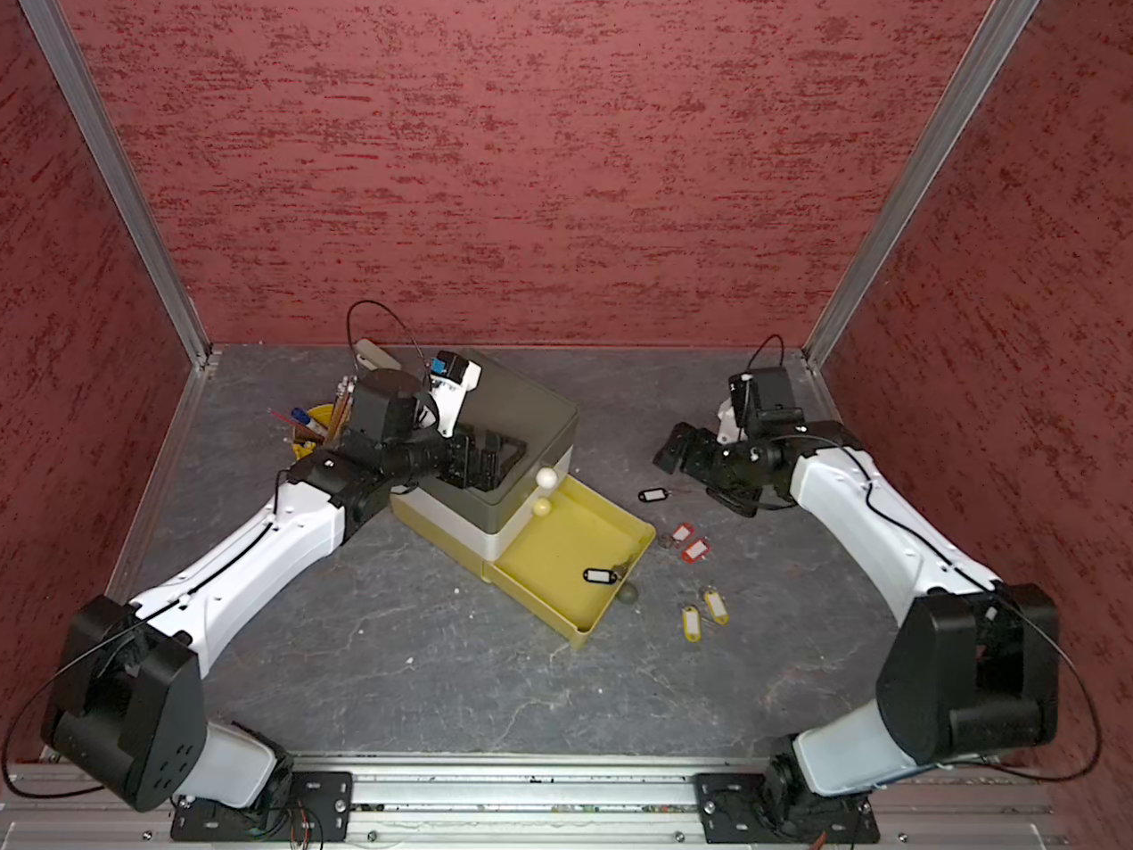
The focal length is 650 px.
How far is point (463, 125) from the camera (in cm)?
92.4
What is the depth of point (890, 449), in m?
1.062
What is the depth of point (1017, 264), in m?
0.812
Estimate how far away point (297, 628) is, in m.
0.896
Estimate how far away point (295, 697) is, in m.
0.839
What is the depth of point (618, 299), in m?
1.192
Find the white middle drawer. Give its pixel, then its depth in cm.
(443, 512), 85.1 cm
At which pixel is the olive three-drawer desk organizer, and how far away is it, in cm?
(475, 525), 82.9 cm
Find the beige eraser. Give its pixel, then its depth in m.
(367, 353), 1.184 m
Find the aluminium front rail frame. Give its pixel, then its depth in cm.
(421, 829), 74.4 cm
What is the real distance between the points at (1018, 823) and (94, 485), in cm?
126.4
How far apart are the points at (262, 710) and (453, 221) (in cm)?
76.7
